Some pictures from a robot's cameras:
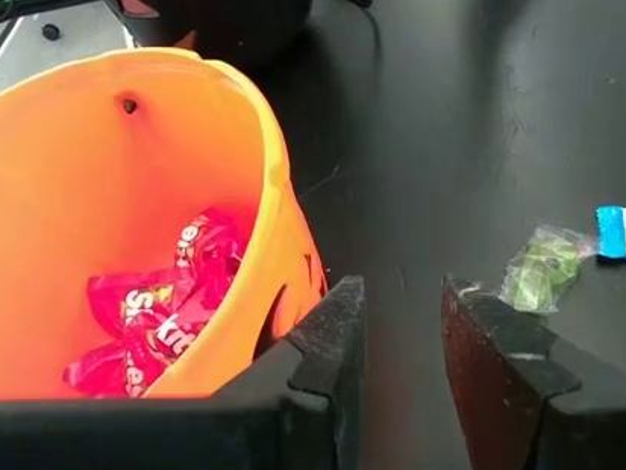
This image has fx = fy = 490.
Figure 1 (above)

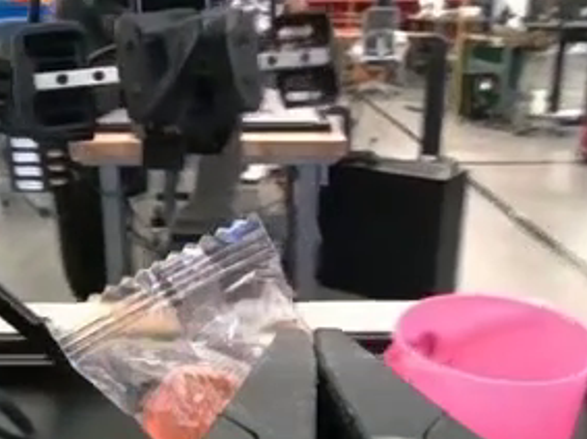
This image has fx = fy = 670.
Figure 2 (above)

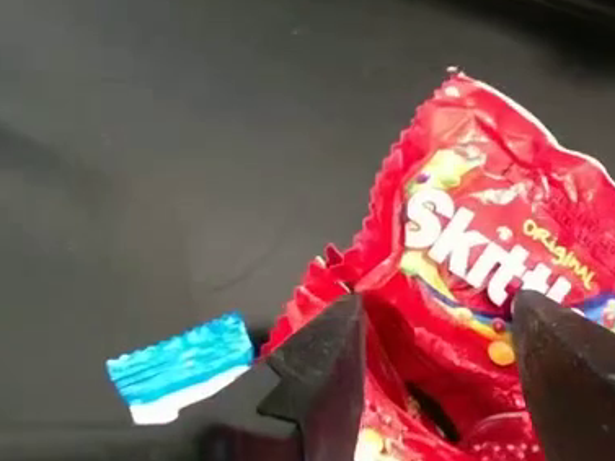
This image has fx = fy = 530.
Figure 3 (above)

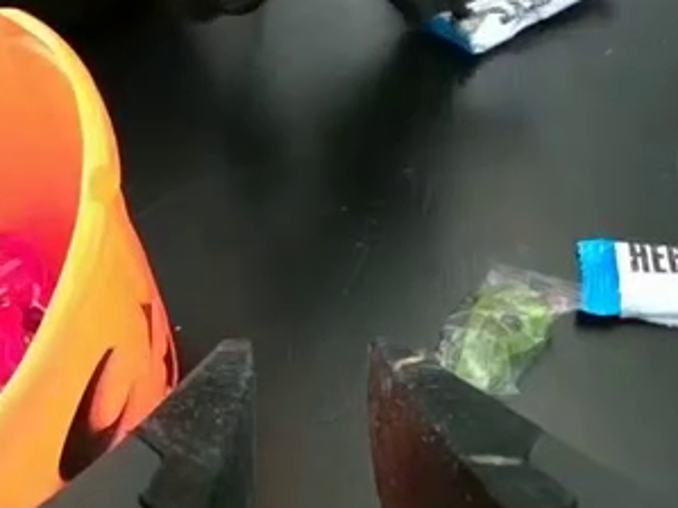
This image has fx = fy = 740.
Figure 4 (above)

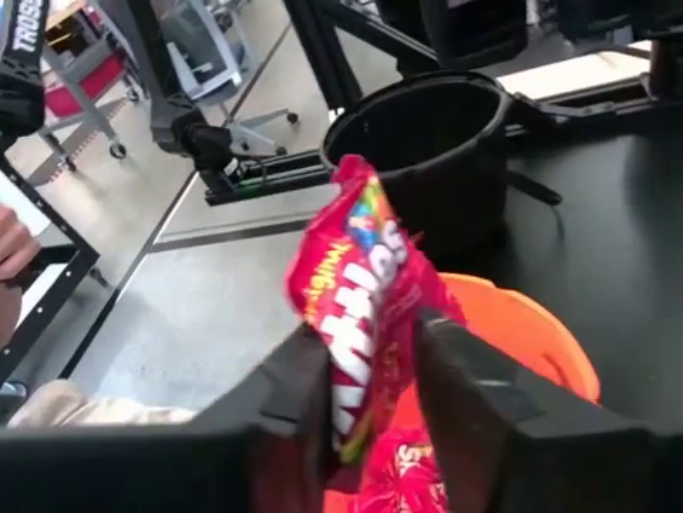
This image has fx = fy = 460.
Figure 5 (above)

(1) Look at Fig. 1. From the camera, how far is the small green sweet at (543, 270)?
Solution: 24.3 cm
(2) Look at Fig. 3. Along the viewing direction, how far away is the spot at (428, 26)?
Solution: 14.5 cm
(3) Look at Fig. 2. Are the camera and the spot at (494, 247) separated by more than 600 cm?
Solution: no
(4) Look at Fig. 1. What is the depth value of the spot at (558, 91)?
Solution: 31.0 cm
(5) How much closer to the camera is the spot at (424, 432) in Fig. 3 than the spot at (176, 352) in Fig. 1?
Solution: 13.4 cm
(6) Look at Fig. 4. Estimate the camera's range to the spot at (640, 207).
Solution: 29.8 cm
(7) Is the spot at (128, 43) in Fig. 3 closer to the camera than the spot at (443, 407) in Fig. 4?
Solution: no
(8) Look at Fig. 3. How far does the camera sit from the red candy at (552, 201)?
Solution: 10.8 cm
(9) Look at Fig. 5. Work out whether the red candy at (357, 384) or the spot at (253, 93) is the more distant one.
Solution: the spot at (253, 93)
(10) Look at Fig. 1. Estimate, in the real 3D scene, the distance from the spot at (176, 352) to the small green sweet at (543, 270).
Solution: 18.5 cm
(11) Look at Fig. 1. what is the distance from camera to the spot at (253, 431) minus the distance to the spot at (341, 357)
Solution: -3.4 cm
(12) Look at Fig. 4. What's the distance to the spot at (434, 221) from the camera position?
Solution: 30.0 cm
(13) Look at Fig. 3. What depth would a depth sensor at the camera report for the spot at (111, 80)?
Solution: 16.1 cm
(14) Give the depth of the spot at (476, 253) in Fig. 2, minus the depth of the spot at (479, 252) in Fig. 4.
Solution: 309.9 cm
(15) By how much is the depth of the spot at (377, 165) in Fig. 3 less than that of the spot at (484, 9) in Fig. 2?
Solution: 510.2 cm
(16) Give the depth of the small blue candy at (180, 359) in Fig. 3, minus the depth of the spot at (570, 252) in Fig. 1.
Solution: -12.0 cm
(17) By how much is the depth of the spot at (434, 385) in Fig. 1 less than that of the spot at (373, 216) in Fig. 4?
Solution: 6.6 cm
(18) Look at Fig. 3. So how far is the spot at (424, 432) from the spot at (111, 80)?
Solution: 12.8 cm
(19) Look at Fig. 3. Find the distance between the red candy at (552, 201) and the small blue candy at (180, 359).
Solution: 9.0 cm
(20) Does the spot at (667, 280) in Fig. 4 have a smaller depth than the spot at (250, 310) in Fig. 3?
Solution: no
